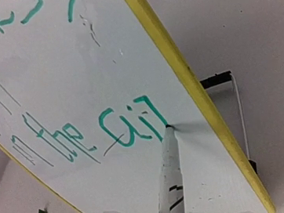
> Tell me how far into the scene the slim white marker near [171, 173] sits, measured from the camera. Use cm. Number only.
11.3
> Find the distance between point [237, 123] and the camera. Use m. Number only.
0.260
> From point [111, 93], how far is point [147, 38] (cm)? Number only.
4.0
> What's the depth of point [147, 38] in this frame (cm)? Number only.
10.7
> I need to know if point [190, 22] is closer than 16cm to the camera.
no
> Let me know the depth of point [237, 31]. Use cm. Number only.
31.4
